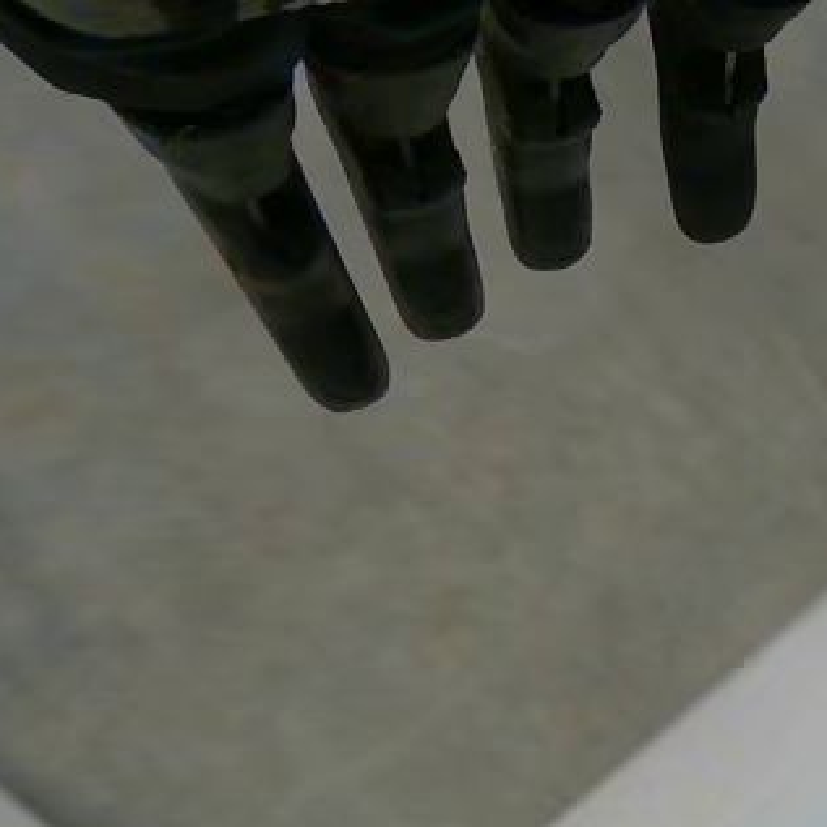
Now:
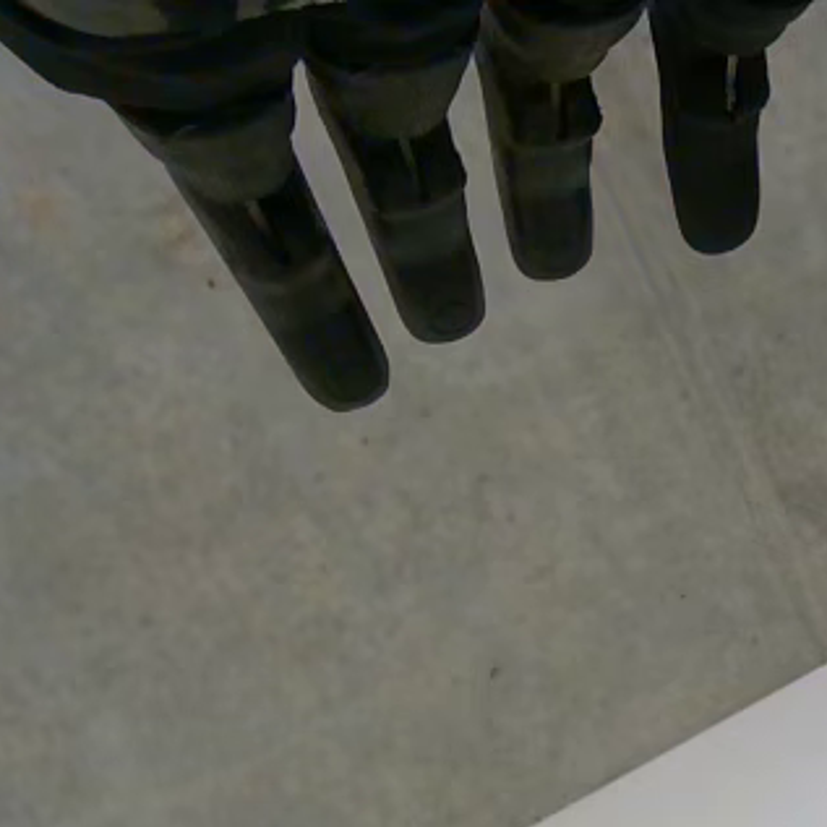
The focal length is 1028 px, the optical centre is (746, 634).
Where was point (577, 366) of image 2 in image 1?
[626, 309]
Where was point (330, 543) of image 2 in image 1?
[440, 523]
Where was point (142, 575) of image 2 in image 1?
[286, 585]
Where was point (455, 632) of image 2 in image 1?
[566, 578]
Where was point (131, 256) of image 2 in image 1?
[202, 296]
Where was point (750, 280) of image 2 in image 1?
[771, 187]
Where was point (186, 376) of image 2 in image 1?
[279, 399]
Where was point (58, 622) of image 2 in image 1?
[228, 641]
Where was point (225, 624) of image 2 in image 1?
[368, 613]
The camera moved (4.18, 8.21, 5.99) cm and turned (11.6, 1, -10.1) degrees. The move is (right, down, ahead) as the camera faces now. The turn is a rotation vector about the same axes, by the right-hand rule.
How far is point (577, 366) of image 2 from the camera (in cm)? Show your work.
Same point in image 1: (626, 309)
Lens distortion: small
Corrected for the turn = (626, 309) rotated by (-11.6, -1, 10.1) degrees = (652, 509)
Disparity in y = 509 − 366 = 143 px
Pixels from centre = 509 − 634 = -125 px
Depth = (focal length × move down − pixels from centre × move ahead) / disparity = (1028 × 8.21 − (-125) × 5.99) / 143 = (8439.88 − (-748.75)) / 143 = 9188.63 / 143 = 64.3 cm
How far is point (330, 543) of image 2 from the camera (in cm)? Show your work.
Same point in image 1: (440, 523)
Lens distortion: small
Corrected for the turn = (440, 523) rotated by (-11.6, -1, 10.1) degrees = (428, 677)
Disparity in y = 677 − 543 = 134 px
Pixels from centre = 677 − 634 = 43 px
Depth = (focal length × move down − pixels from centre × move ahead) / disparity = (1028 × 8.21 − 43 × 5.99) / 134 = (8439.88 − 257.57) / 134 = 8182.31 / 134 = 61.1 cm
